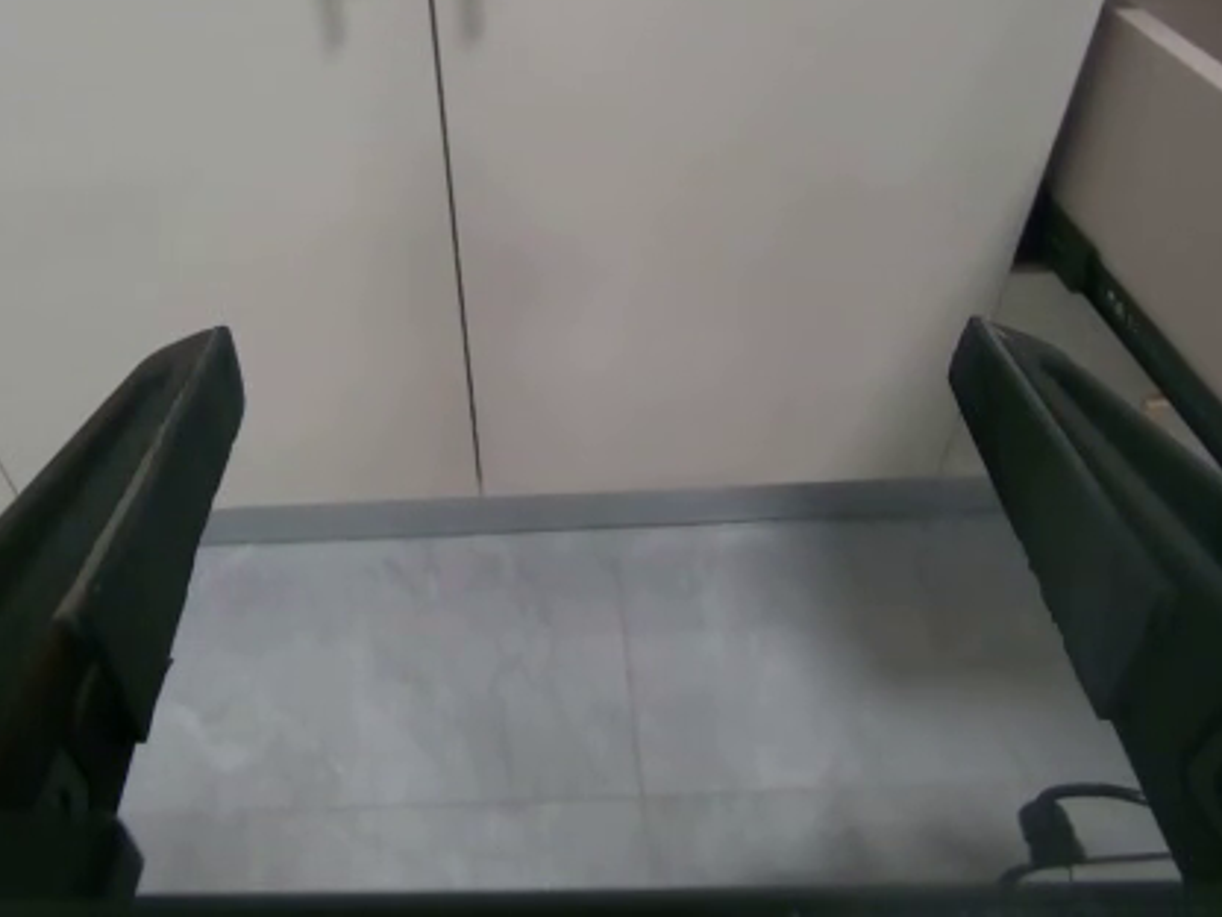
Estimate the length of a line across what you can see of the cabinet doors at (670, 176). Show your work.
Real size ≈ 39.7 cm
Endpoints: (450, 176), (1038, 176)
Apparent size = 1038 − 450 = 588 px
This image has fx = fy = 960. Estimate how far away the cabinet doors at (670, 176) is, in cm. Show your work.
Distance = focal length × real size ÷ apparent size = 960 × 39.7 ÷ 588 = 64.8 cm
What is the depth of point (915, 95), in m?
0.60
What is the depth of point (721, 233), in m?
0.66
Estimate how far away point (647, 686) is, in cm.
82.8
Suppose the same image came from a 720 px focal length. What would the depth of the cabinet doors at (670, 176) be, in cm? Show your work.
Distance = focal length × real size ÷ apparent size = 720 × 39.7 ÷ 588 = 48.6 cm
